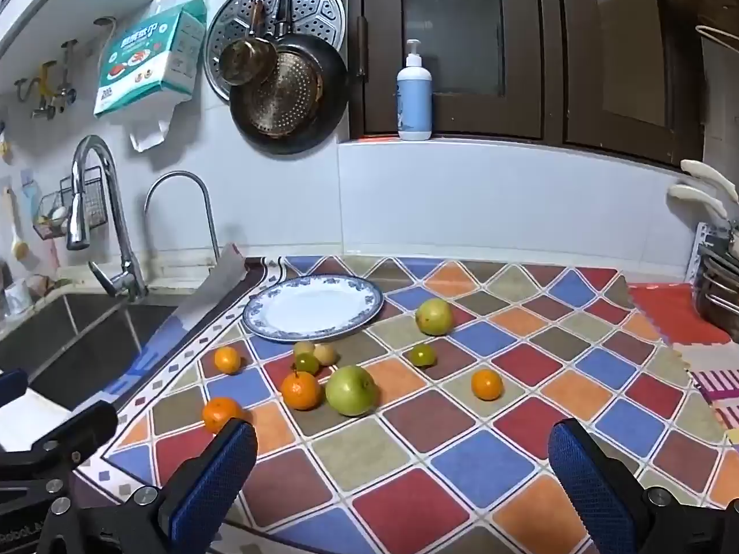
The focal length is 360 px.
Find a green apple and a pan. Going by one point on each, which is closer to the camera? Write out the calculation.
Green apple: pixel (351, 389), depth ≈ 32.2 cm
Pan: pixel (290, 112), depth ≈ 49.9 cm
Depths: 32.2 < 49.9
Answer: green apple
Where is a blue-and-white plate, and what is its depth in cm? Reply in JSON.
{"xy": [319, 306], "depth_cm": 55.0}
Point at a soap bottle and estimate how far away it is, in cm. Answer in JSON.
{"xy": [415, 81], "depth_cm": 49.8}
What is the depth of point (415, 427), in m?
0.328
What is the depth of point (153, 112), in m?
0.474
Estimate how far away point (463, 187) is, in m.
0.577
